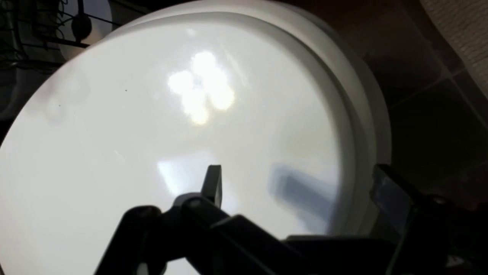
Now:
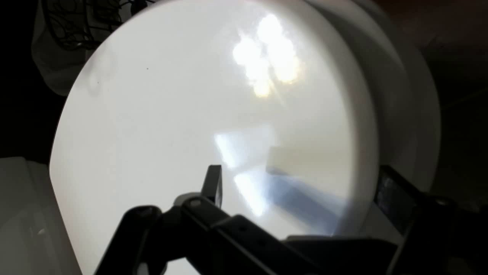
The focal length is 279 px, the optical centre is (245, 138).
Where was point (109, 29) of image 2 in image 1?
[45, 47]
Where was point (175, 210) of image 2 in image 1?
on the gripper
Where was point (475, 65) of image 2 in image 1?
[402, 76]
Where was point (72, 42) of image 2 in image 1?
[3, 62]
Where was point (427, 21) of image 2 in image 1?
[360, 38]
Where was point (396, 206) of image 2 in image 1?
on the gripper
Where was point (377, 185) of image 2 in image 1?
on the gripper
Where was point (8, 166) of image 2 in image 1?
out of view
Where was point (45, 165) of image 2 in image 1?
out of view
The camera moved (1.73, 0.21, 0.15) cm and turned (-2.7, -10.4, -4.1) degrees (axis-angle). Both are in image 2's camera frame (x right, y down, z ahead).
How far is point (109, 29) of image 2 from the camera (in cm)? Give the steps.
Match in image 1: (45, 47)
Lens distortion: small
With the camera's turn undone = (45, 47) rotated by (2.7, 10.4, 4.1) degrees = (118, 31)
Parallax in x = 118 - 109 = 9 px, too small to triangulate
Depth: about 49.7 cm
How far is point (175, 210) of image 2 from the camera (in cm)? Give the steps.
Match in image 1: it moves with the camera, so can't triangulate
Depth: about 11.8 cm
